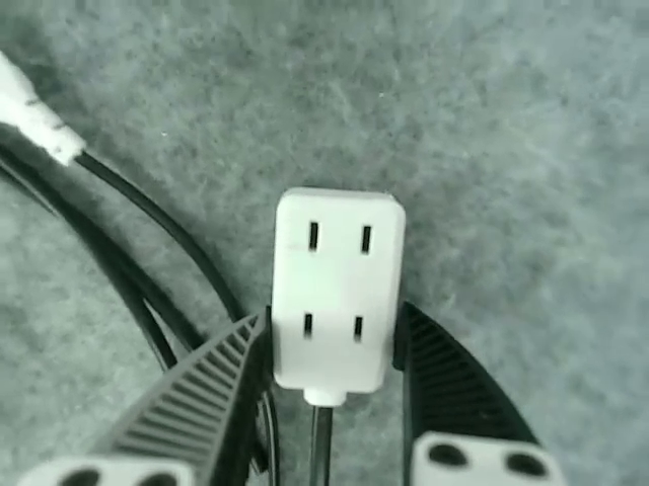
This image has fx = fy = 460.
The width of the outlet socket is 0.030 meters.
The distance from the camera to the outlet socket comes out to 0.107 meters.
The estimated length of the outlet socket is 0.054 meters.
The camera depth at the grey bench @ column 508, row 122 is 0.115 meters.
